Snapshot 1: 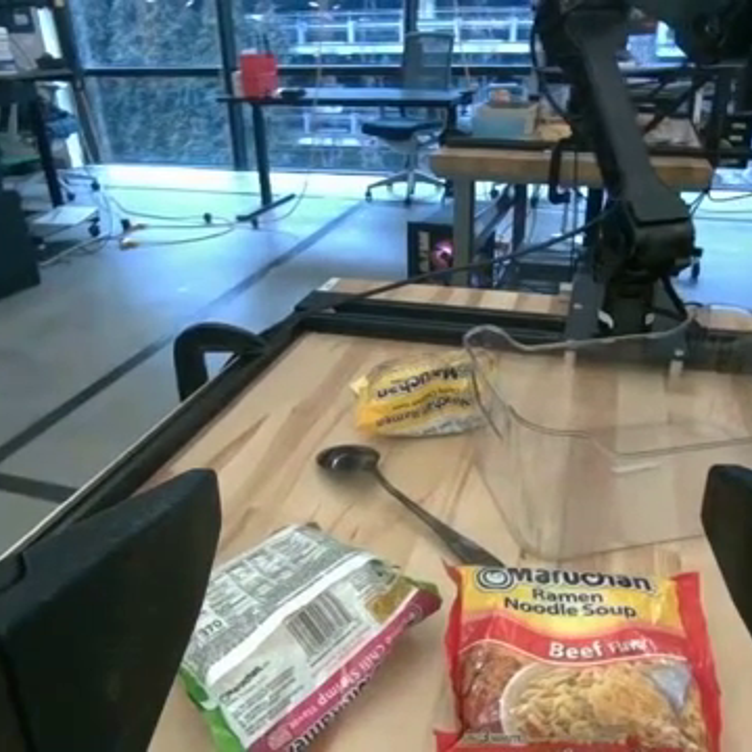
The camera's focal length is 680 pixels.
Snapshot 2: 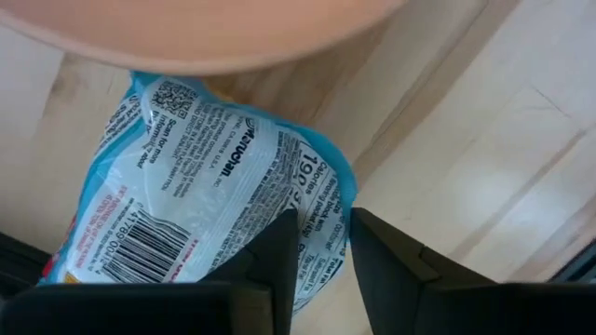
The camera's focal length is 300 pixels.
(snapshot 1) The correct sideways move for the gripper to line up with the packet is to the right.
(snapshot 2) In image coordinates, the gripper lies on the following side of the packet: right.
